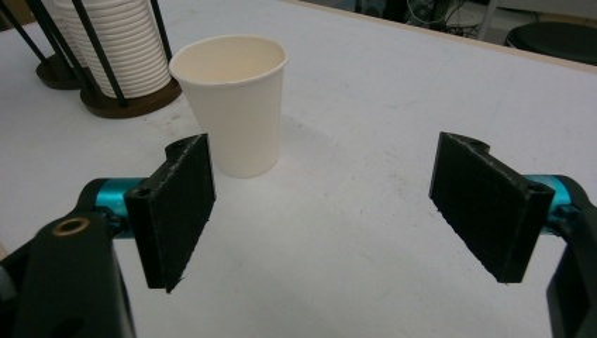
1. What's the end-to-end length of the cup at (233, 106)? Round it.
10cm or so.
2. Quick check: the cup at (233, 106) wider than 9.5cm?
nope
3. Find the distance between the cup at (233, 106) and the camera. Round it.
Roughly 19cm.
